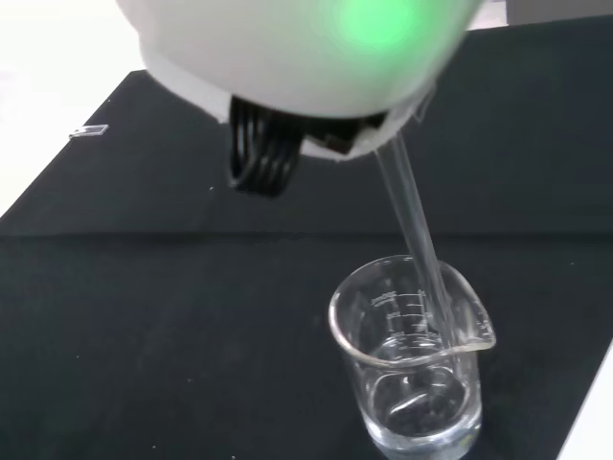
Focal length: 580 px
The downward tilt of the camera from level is 40°.
